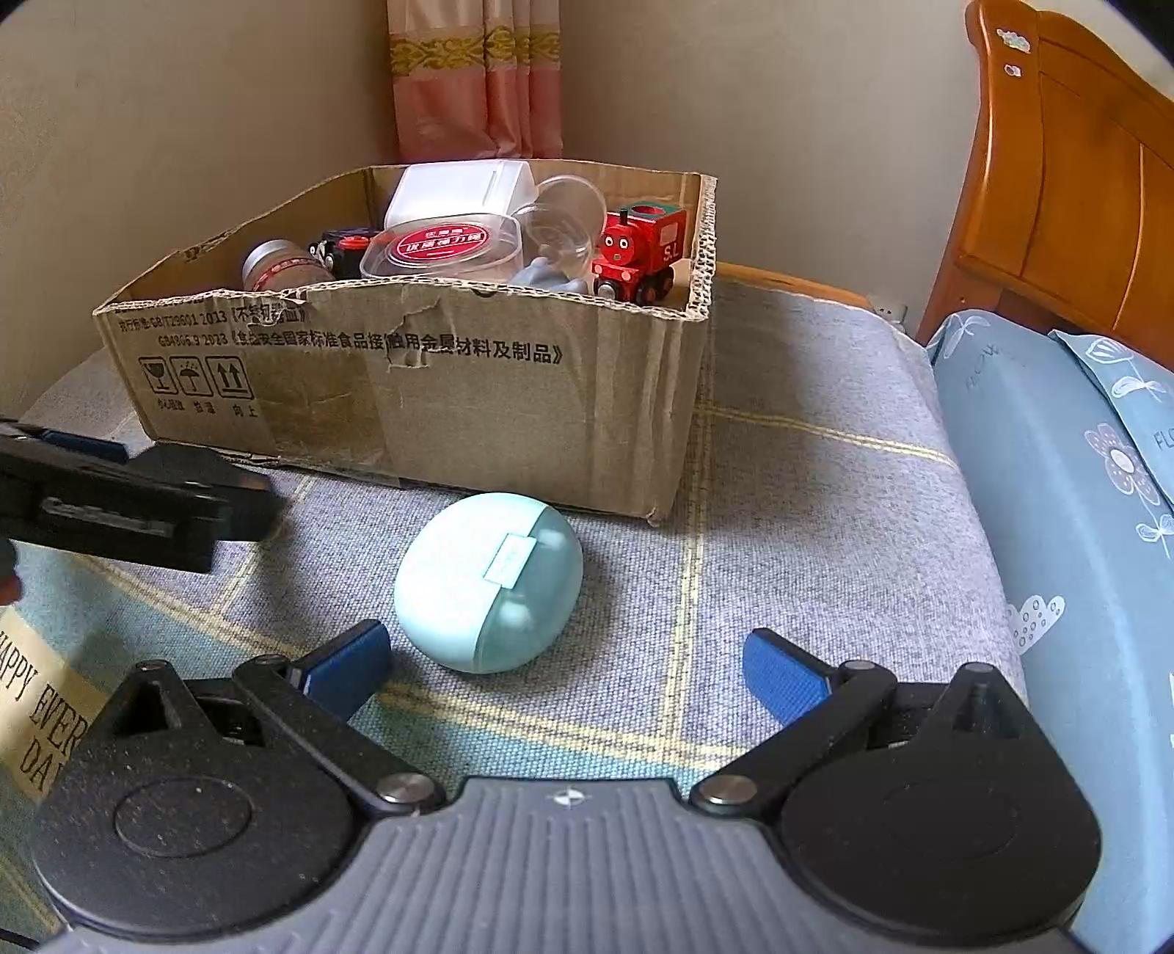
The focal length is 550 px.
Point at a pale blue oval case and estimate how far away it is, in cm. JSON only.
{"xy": [490, 582], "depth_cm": 14.2}
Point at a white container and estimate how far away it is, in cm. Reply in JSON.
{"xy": [463, 191], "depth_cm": 29.6}
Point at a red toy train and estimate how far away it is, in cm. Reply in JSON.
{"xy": [639, 250], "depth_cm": 24.1}
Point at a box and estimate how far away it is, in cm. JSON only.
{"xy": [412, 382], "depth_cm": 15.9}
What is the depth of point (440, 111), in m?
0.589
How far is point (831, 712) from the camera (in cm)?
7.3
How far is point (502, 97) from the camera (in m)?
0.576
